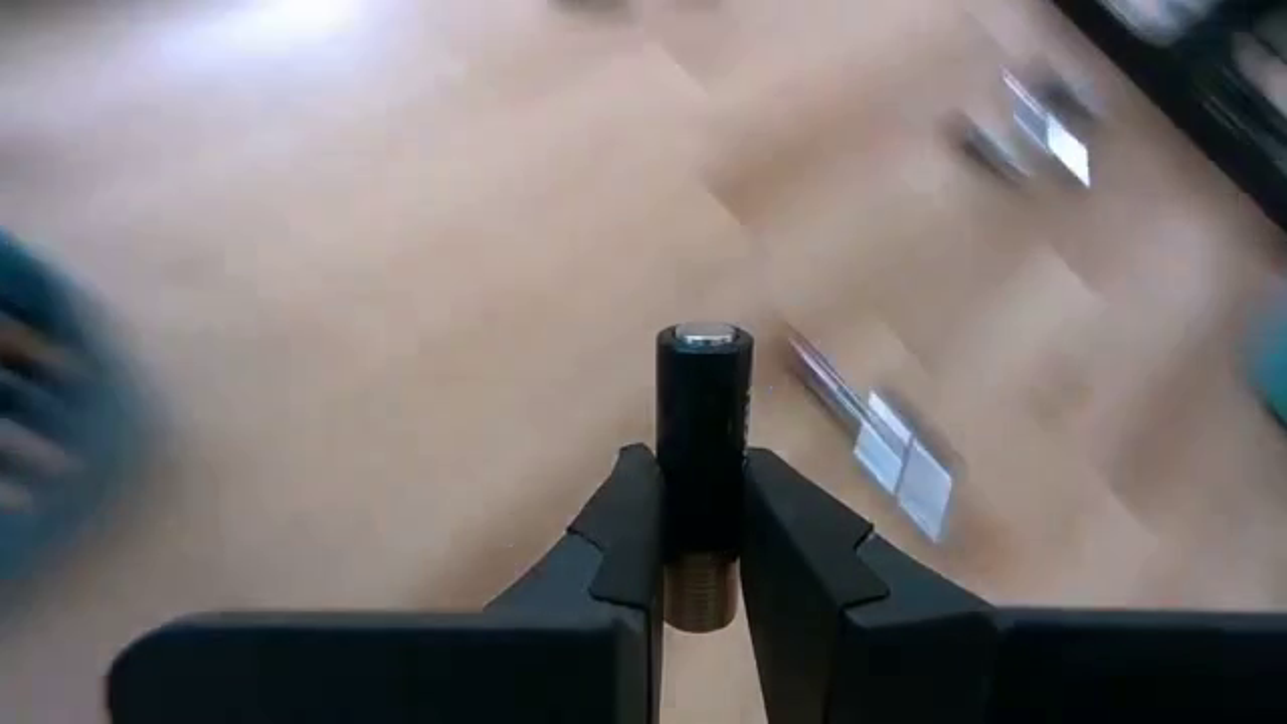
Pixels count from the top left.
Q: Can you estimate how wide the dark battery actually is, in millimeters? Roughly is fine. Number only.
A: 12
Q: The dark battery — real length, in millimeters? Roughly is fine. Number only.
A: 46
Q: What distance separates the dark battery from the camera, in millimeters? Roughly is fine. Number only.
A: 91
